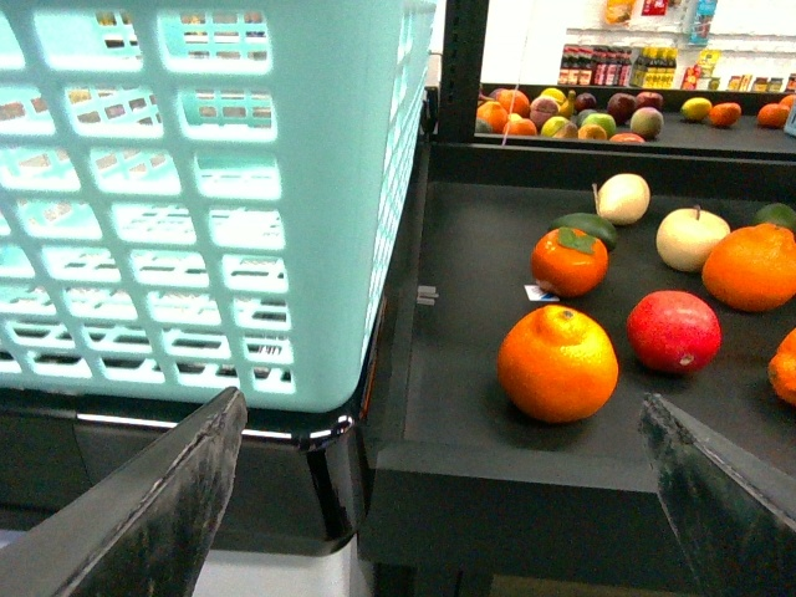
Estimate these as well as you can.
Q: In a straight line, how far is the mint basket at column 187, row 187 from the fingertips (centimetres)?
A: 9.8 centimetres
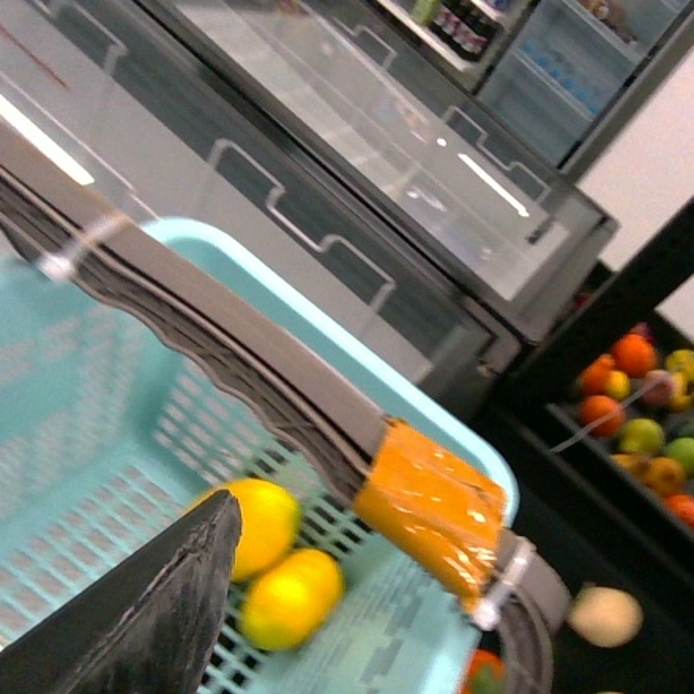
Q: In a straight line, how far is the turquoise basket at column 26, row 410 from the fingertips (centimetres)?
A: 34.7 centimetres
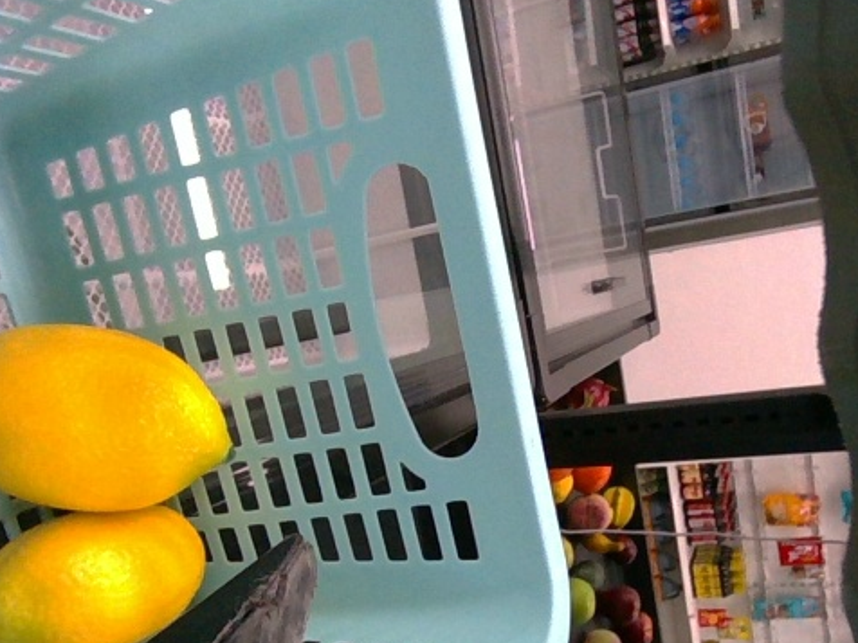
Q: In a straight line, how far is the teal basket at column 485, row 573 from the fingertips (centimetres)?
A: 19.3 centimetres
